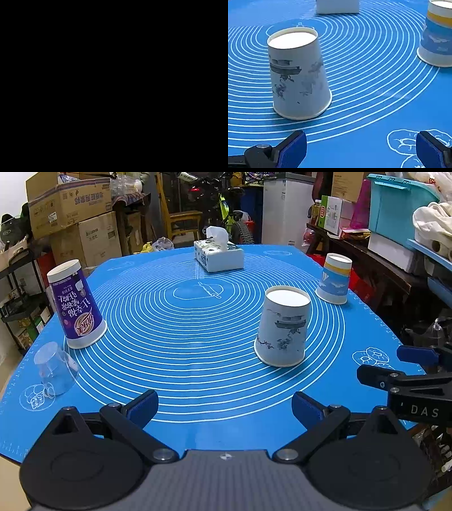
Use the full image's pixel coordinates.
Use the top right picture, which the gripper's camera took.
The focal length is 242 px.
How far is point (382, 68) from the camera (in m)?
0.326
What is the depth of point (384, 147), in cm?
21.5
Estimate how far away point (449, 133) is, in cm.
22.8
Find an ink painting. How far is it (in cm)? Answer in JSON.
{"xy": [298, 76], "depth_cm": 22.0}
